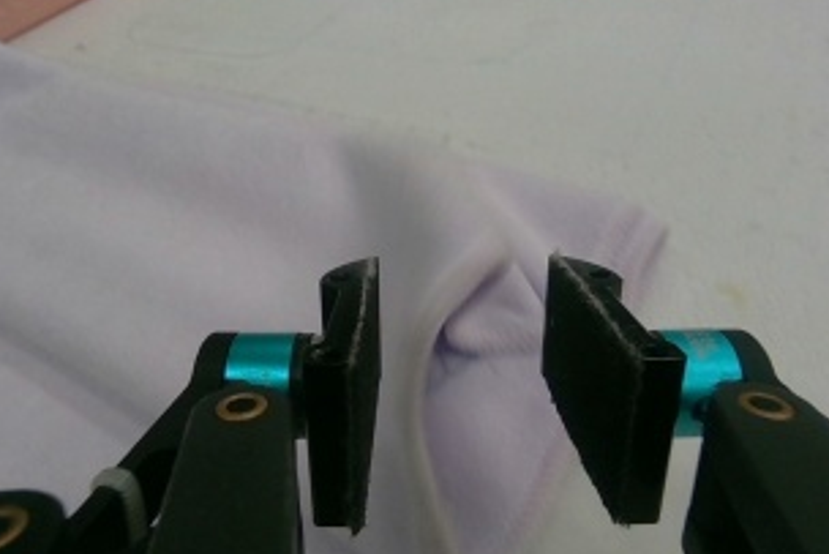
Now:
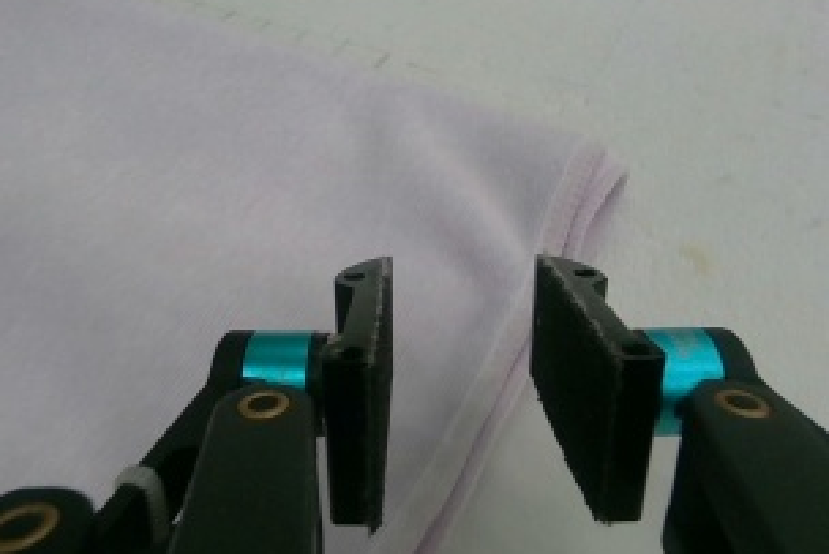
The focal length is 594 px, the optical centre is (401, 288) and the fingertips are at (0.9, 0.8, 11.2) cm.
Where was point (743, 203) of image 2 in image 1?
[771, 246]
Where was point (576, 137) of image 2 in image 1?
[618, 197]
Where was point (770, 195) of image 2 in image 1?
[794, 238]
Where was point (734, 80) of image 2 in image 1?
[755, 143]
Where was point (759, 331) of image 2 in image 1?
[792, 352]
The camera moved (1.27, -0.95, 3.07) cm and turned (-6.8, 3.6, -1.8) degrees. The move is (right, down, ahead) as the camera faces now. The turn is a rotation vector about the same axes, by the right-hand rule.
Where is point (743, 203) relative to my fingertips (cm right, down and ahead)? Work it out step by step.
Match in image 1: (771, 246)
Lens distortion: small, but the parallax is too slight for a reliable depth
Depth by eye ≈ 17.3 cm
Right of the camera = (x - centre x) * depth / focal length = (743 - 401) * 17.3 / 594 = 10.0 cm
Down from the camera = (y - centre y) * depth / focal length = (203 - 288) * 17.3 / 594 = -2.5 cm
Offset = (right, down, depth) - fingertips = (10.0, -2.5, 17.3) - (0.9, 0.8, 11.2) = (9.1, -3.3, 6.1) cm
Is that point where the fingertips would close? no
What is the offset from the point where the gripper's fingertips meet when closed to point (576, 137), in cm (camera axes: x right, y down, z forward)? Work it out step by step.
Match in image 1: (618, 197)
Lens distortion: small
Without the rotation = (618, 197) rotated by (6.8, -3.6, 1.8) degrees = (585, 132)
Shift in x = 585 - 576 = 9 px, too small to triangulate
Depth by eye ≈ 19.3 cm
Right of the camera = (x - centre x) * depth / focal length = (576 - 401) * 19.3 / 594 = 5.7 cm
Down from the camera = (y - centre y) * depth / focal length = (137 - 288) * 19.3 / 594 = -4.9 cm
Offset = (right, down, depth) - fingertips = (5.7, -4.9, 19.3) - (0.9, 0.8, 11.2) = (4.8, -5.7, 8.1) cm
Is that point where the fingertips would close? no
